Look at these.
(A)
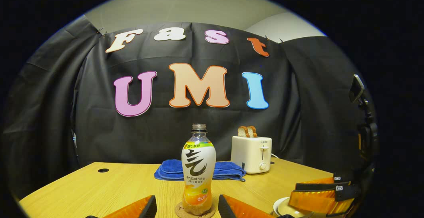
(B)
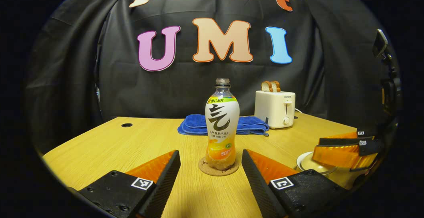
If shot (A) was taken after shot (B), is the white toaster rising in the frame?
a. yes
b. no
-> b
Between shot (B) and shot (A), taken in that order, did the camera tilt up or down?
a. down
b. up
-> b
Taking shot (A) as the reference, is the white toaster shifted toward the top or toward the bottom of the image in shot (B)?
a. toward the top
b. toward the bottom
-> a
